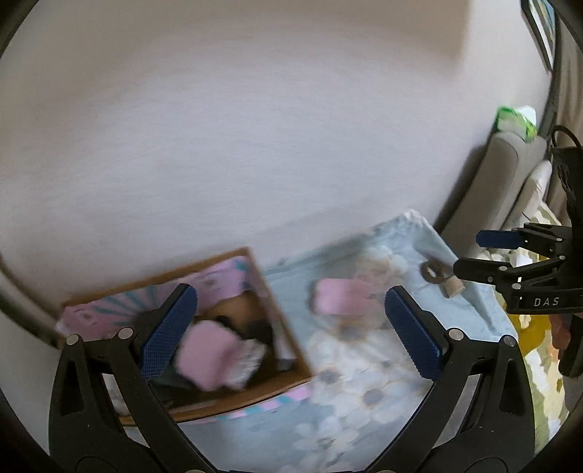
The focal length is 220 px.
Operator: Which has more distance from the camera: the spot at pixel (201, 92) or the spot at pixel (131, 391)?
Robot: The spot at pixel (201, 92)
Operator: Guess how far the spot at pixel (234, 198) is from the lens.
Robot: 250 millimetres
Operator: Depth check: which is nearer the camera, the spot at pixel (222, 123) or the spot at pixel (152, 298)?
Robot: The spot at pixel (222, 123)
Operator: Estimate the real-world distance between the spot at pixel (131, 391) and the spot at pixel (222, 123).
Robot: 209 millimetres
Operator: depth from camera for the spot at pixel (121, 199)
Robot: 181 millimetres
Operator: camera to the spot at pixel (230, 108) distance pls
Robot: 176 millimetres
